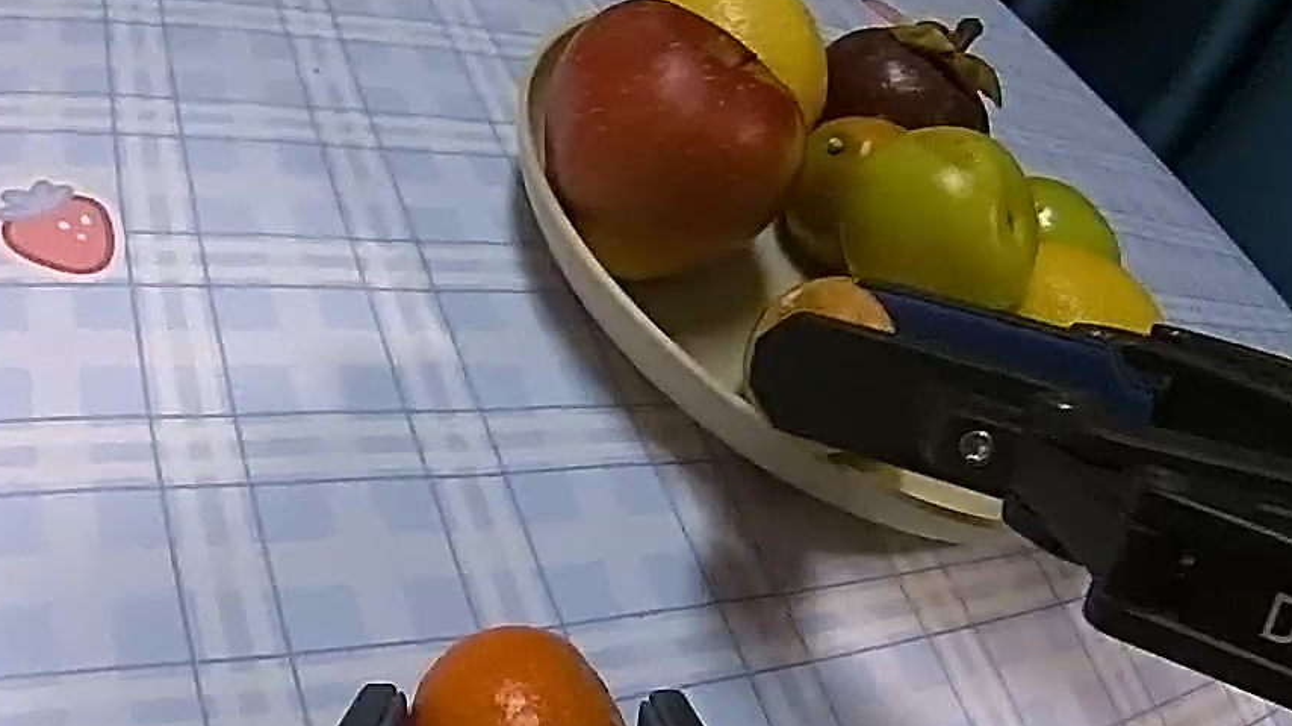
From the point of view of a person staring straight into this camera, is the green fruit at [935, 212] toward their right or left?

left

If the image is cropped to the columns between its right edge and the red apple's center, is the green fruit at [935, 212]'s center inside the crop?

yes

